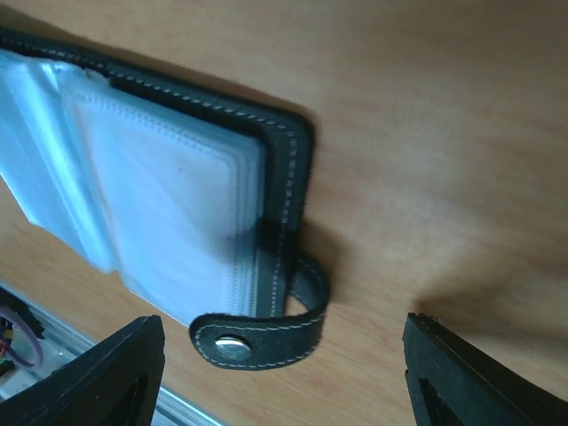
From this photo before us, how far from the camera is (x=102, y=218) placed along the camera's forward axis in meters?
0.129

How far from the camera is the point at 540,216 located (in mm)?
65

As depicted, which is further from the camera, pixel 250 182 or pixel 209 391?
pixel 209 391

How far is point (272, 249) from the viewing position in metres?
0.098

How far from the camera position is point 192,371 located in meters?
0.225

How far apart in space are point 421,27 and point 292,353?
8.1cm

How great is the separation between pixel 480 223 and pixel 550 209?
0.012m

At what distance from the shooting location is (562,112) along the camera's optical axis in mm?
54

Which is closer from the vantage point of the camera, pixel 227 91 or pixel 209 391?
pixel 227 91

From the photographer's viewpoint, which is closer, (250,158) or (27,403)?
(27,403)

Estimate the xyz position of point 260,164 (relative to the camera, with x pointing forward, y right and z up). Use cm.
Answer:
(8.2, -0.5, 1.1)

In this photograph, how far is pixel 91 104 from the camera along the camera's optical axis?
0.092 meters

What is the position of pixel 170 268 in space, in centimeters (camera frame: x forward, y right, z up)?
(12.2, -3.9, -2.0)

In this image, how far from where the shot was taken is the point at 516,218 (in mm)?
67

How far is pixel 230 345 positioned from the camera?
0.092 m

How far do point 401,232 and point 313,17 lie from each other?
0.050 m

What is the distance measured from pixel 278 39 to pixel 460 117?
0.037 m
